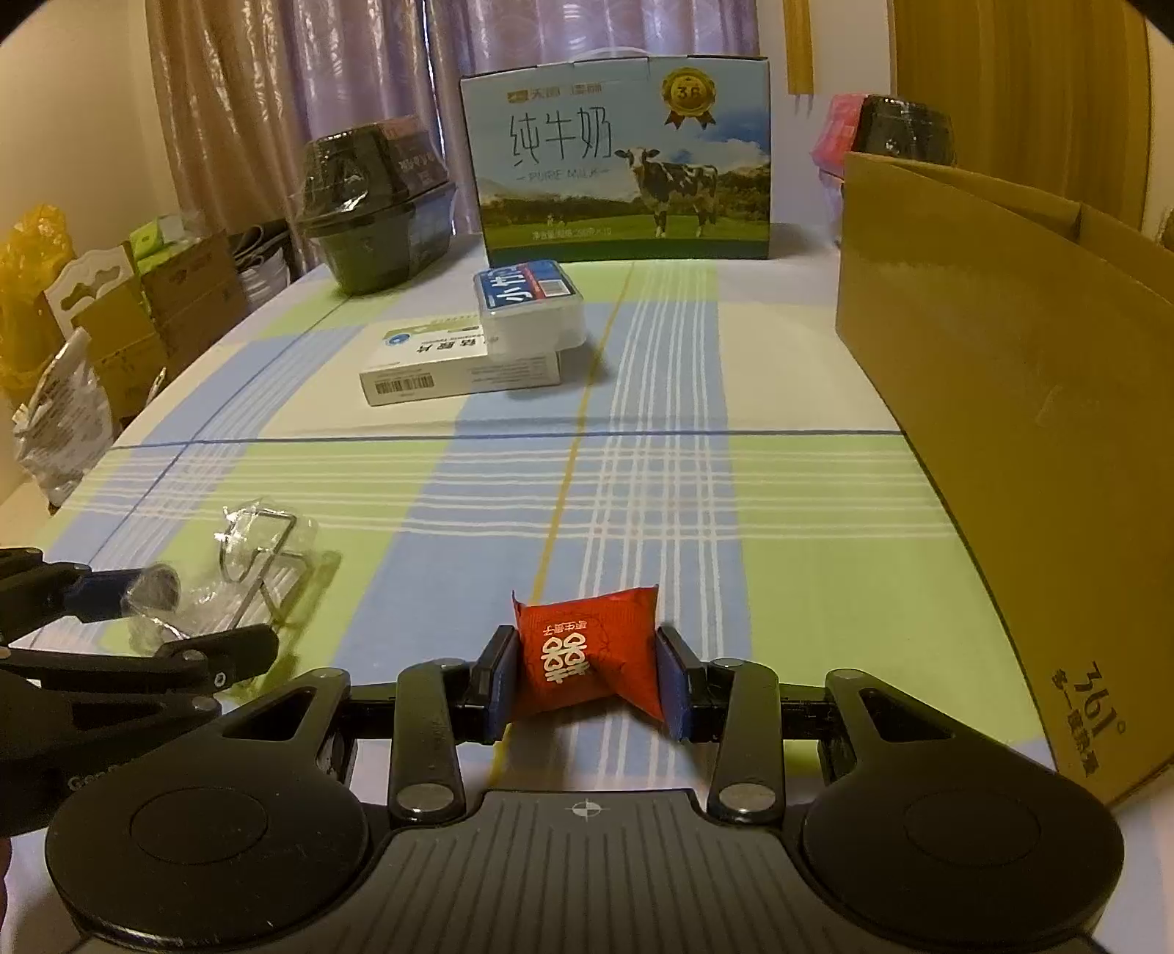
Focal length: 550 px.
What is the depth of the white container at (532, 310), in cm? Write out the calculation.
Real size ≈ 5.5 cm
Opposite edges: (480, 318), (583, 299)
Size in pixels = √((583 - 480)² + (318 - 299)²) = 105 px
Depth = focal length · real size / size in pixels = 550 · 5.5 / 105 = 28.8 cm
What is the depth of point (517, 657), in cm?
12.8
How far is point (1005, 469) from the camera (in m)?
0.156
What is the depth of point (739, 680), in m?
0.090
